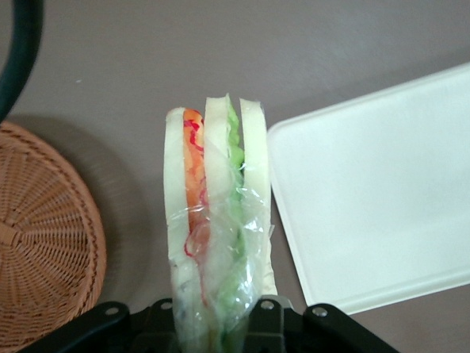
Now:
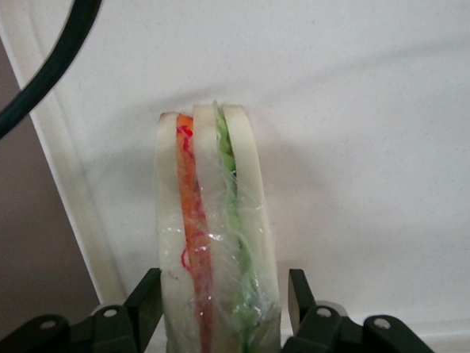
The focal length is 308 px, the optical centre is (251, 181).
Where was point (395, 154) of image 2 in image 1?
[432, 186]
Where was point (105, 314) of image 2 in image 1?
on the gripper
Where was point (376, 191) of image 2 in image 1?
[426, 204]
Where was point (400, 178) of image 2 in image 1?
[437, 197]
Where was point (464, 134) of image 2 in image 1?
[461, 174]
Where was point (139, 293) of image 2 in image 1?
on the gripper
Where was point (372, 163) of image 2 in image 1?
[423, 191]
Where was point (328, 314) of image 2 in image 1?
on the gripper
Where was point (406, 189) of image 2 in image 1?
[440, 201]
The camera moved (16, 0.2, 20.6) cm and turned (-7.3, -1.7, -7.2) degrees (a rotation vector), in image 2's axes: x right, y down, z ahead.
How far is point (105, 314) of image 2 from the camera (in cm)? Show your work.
Match in image 1: it moves with the camera, so can't triangulate
Depth by eye ~ 11.0 cm
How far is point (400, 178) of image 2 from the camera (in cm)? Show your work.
Match in image 1: (437, 197)
Lens distortion: small
Without the rotation = (437, 197) rotated by (7.3, 1.7, 7.2) degrees = (448, 182)
Shift in x = 448 - 400 = 48 px
Pixels from centre = 448 - 251 = 197 px
Depth = (focal length * move right - pixels from centre * move ahead) / shift = (308 * 16 - 197 * 20.6) / 48 = (4928 - 4058.2) / 48 = 869.8 / 48 = 18.1 cm
